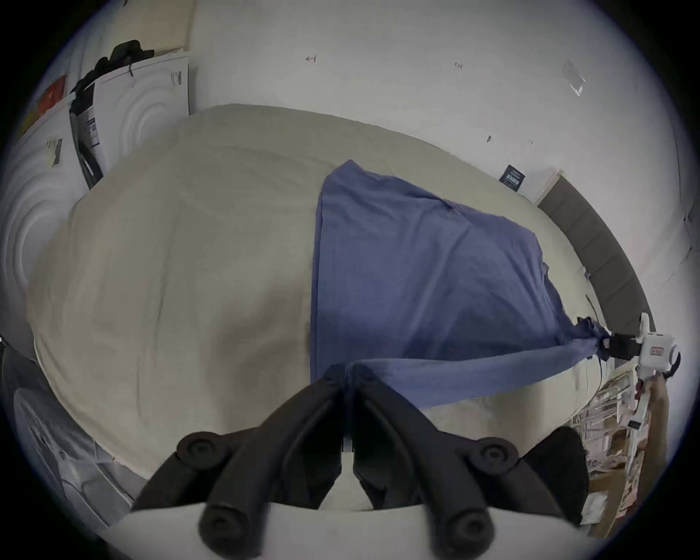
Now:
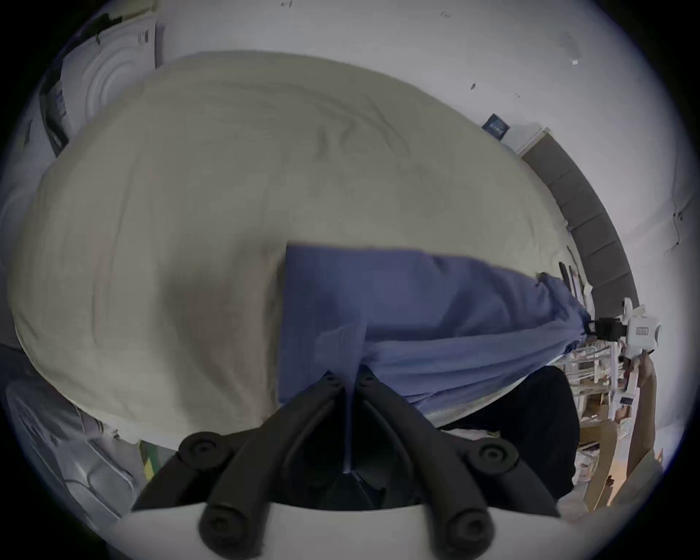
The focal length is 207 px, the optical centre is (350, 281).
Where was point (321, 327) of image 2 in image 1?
hidden
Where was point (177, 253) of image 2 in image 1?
[227, 367]
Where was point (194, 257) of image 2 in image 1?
[244, 373]
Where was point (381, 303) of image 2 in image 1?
hidden
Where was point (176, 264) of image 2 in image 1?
[227, 377]
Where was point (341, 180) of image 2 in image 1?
[372, 294]
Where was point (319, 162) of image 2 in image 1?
[351, 273]
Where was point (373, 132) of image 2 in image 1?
[399, 226]
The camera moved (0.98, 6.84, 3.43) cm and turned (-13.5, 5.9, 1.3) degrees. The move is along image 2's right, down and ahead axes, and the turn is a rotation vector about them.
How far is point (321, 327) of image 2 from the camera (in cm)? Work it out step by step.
Match in image 1: hidden, so can't triangulate
Depth by eye ≈ 14.3 cm
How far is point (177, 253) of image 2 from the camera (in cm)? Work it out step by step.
Match in image 1: (227, 367)
Lens distortion: too large to triangulate
Depth by eye ≈ 13.0 cm
